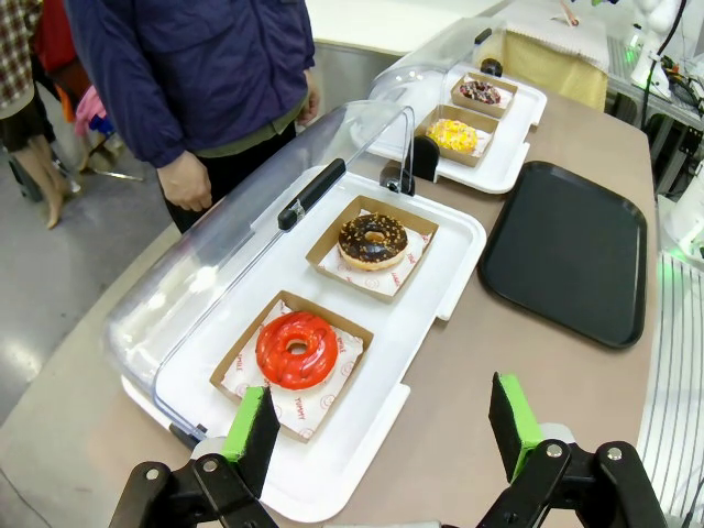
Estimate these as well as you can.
Input: Judging by depth only, is the spot at pixel (660,381) nearer to the viewer than the spot at pixel (536,508)?
Output: No.
Input: Is the spot at pixel (633,91) in excess of 300cm from the lens?
Output: No.
Input: Find the difference in distance from the camera, the spot at pixel (83,177) versus the spot at pixel (464,235). (Unit: centimetres)
Output: 172cm.
Input: How far away from the viewer does the spot at pixel (519,426) sit in centimetres?
Output: 10cm.
Input: If I'm looking through this camera, how far away is the spot at pixel (248,328) in centimetres?
Output: 45cm.
Input: Give me the direct distance from the spot at pixel (660,381) to the spot at pixel (248,328). (Unit: centimetres)
Output: 69cm.
